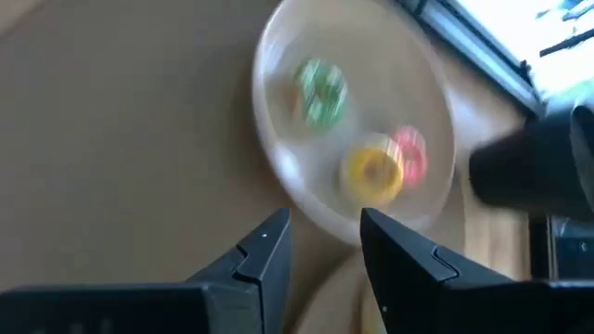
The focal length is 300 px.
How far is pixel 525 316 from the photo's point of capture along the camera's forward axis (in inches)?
1.54

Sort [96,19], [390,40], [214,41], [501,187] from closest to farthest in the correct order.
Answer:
[96,19] < [214,41] < [390,40] < [501,187]

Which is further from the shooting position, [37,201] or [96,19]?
[96,19]

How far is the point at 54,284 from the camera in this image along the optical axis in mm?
140

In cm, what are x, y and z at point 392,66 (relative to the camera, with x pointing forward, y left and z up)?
(27.6, -8.4, 9.4)

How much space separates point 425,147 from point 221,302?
273 millimetres

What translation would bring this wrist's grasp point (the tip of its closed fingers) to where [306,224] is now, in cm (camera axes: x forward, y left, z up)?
(10.7, 0.6, -2.2)

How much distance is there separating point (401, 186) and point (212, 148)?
5.63 inches

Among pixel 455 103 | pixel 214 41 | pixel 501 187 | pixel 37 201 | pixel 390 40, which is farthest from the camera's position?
pixel 455 103

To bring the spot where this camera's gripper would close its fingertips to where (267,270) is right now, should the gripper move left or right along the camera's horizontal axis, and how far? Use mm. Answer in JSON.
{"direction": "left", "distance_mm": 18}

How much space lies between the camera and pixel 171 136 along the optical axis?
17.9 centimetres

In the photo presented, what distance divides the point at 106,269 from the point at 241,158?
9.6 cm

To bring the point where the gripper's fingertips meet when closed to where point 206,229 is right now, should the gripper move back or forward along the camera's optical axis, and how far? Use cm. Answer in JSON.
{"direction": "forward", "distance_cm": 7.1}

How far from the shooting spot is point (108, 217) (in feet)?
0.51

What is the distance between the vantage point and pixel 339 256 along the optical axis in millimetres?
226

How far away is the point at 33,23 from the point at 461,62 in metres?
0.41

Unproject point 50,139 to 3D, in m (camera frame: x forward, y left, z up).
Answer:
(0.148, 0.125, 0.014)

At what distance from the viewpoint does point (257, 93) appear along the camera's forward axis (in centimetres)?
18.5

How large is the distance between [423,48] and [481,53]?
157mm

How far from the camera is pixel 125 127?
0.17 meters

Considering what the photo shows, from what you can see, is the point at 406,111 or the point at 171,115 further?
the point at 406,111

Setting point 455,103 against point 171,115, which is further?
point 455,103

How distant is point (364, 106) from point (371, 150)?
56mm

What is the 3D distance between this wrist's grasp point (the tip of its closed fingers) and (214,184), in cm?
10.2

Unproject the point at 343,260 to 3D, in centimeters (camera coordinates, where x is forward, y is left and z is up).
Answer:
(22.7, -3.2, -7.0)

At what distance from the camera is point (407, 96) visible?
0.928 feet

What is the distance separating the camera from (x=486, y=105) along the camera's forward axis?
1.284ft
